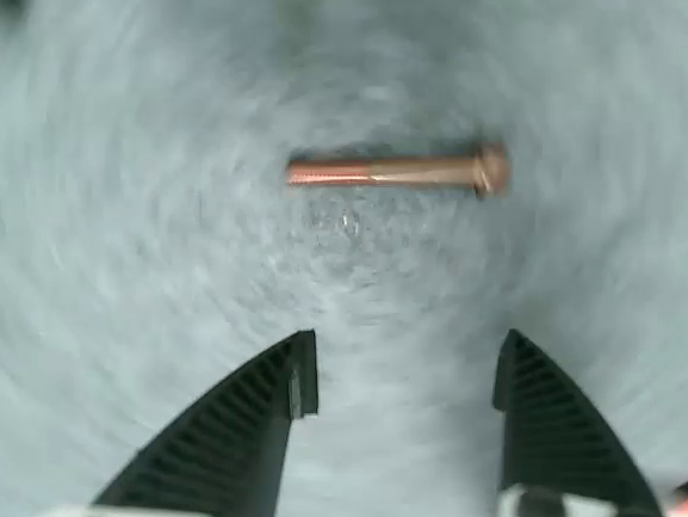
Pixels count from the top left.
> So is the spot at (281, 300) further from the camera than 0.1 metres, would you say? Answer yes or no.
Yes.
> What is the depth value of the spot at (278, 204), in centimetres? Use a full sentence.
Measured from the camera, the spot at (278, 204) is 16.7 centimetres away.
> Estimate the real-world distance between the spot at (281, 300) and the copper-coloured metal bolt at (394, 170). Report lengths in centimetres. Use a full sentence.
A string stretched from the spot at (281, 300) to the copper-coloured metal bolt at (394, 170) would measure 6.0 centimetres.
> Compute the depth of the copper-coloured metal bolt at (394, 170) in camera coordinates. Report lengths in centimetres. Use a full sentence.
From where the picture was taken, the copper-coloured metal bolt at (394, 170) is about 16.1 centimetres away.
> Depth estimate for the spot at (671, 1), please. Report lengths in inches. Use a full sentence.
The spot at (671, 1) appears at a camera distance of 5.8 inches.
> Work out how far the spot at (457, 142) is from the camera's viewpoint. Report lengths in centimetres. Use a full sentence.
The camera sees the spot at (457, 142) at a depth of 16.3 centimetres.
